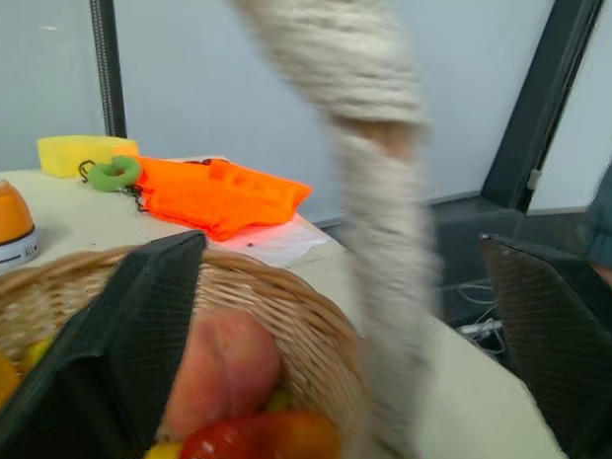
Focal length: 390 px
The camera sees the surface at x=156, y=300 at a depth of 7.2 centimetres.
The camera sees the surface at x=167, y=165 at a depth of 56.1 centimetres.
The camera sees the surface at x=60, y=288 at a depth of 22.9 centimetres.
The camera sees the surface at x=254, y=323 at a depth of 21.4 centimetres.
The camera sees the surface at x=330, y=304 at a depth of 21.6 centimetres.
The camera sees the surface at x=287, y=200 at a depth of 53.9 centimetres.
